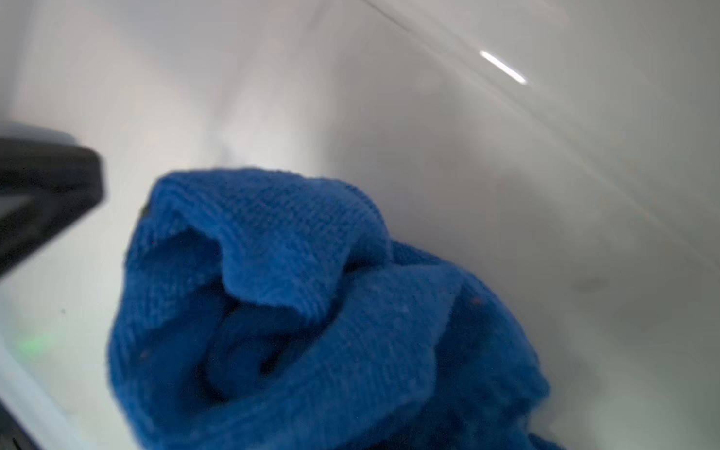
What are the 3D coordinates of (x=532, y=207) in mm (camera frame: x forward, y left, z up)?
(94, -46, 5)

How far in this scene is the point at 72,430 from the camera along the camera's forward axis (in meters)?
0.192

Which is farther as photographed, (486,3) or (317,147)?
(317,147)

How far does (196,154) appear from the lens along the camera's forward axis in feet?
0.375

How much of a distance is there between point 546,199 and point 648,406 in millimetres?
59

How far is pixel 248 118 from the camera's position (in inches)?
4.24

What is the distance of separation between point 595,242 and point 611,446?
5.7cm

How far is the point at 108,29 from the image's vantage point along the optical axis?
11.2 centimetres

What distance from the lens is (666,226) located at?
8.7 cm

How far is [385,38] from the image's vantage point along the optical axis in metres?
0.094

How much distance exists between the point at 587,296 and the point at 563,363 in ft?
0.066

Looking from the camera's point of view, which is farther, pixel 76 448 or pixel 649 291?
pixel 76 448

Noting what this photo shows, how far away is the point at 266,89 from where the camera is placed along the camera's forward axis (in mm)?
105

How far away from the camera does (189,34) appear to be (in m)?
0.106

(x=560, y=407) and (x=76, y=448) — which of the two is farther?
(x=76, y=448)

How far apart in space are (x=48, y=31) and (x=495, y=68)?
0.167m

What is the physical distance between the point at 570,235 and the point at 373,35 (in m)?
0.075

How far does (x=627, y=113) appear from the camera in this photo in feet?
0.274

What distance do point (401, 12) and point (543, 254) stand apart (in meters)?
0.074

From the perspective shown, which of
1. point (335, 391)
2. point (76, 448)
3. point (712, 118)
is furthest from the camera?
point (76, 448)

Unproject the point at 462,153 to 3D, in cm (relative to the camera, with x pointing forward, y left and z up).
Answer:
(9.5, -2.8, 1.9)

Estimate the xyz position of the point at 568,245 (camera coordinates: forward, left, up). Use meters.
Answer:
(0.094, -0.055, -0.005)

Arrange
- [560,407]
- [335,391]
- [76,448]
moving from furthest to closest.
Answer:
[76,448], [560,407], [335,391]
